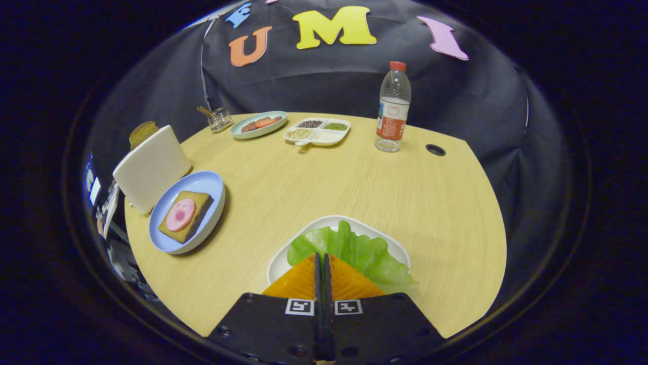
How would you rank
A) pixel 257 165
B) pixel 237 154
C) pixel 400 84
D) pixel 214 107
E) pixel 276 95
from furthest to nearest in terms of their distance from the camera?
1. pixel 214 107
2. pixel 276 95
3. pixel 237 154
4. pixel 257 165
5. pixel 400 84

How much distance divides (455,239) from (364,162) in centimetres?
23.4

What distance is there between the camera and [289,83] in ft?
1.97

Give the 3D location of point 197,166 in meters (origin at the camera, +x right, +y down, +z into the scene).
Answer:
(-0.399, -0.068, 0.372)

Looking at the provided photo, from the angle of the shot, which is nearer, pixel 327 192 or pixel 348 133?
pixel 327 192

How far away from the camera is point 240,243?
19.3 centimetres

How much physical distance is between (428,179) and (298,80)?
2.277ft

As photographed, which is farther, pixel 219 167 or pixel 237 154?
pixel 237 154

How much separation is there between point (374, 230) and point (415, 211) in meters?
0.08

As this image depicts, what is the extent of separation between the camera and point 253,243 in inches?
7.62

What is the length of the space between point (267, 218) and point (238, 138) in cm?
36.5

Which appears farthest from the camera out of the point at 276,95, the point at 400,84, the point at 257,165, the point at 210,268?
the point at 276,95

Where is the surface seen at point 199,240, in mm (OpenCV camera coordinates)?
(-190, 92, 168)

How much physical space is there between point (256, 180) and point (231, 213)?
0.299 ft

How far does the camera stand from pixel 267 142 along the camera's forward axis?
42.1cm

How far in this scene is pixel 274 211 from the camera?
0.775 ft

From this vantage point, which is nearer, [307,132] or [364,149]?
[364,149]

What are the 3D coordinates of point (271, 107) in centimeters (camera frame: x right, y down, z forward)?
(-29.8, -46.7, 72.4)

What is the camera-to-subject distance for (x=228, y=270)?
0.16m

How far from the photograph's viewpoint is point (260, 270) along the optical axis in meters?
0.16

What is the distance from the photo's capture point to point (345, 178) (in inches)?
11.24

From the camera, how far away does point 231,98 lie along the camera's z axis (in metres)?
0.73

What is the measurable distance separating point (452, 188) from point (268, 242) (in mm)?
333
